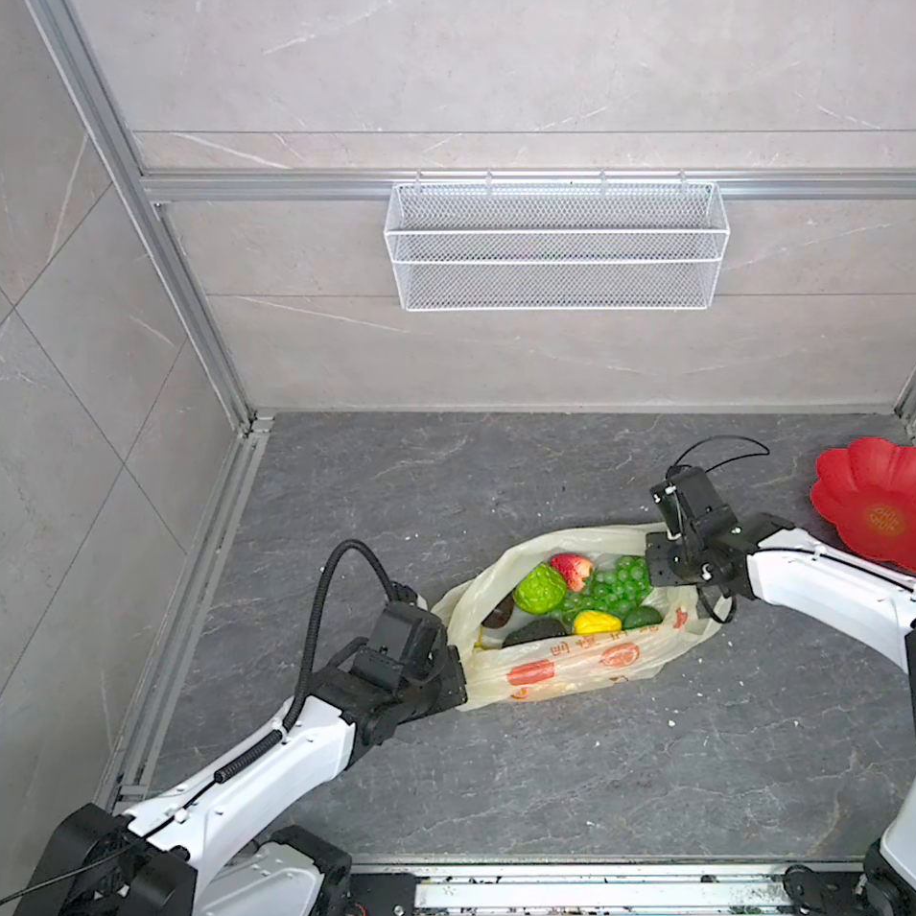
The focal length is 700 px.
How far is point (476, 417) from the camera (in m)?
1.22
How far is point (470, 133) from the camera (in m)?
0.90
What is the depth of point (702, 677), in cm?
92.7
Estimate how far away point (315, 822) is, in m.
0.81
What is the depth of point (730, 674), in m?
0.93
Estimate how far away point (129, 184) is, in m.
0.91
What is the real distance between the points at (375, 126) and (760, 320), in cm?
63.9
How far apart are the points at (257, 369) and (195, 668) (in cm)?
51.5
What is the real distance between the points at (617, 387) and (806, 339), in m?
0.32
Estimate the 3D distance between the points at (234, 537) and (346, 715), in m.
0.58
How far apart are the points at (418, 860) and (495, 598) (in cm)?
30.9
